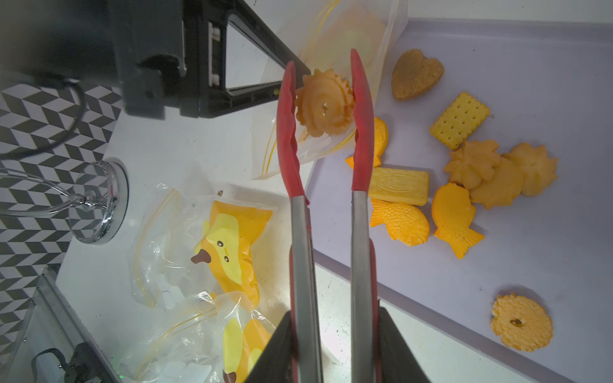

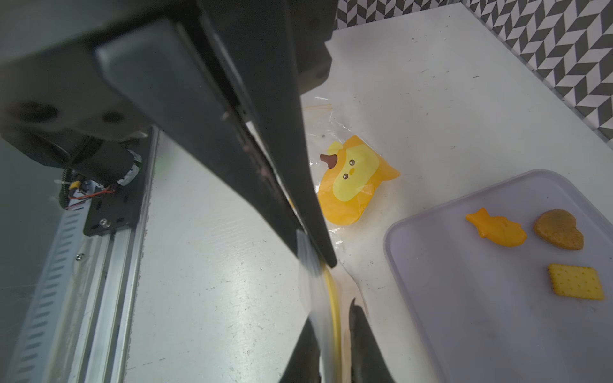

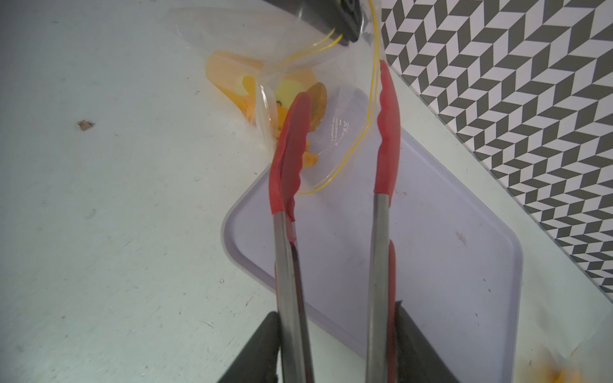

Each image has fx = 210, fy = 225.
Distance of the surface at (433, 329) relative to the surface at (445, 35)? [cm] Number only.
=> 40.5
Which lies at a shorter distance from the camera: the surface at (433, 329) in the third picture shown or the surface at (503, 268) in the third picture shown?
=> surface at (433, 329) in the third picture shown
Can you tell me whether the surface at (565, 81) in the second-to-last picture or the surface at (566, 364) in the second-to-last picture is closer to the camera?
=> surface at (566, 364) in the second-to-last picture
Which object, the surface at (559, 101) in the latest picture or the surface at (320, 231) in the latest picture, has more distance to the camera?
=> surface at (559, 101) in the latest picture
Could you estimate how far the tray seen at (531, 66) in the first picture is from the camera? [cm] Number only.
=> 20.2
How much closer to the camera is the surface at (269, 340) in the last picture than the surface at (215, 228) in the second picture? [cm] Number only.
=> 23.5
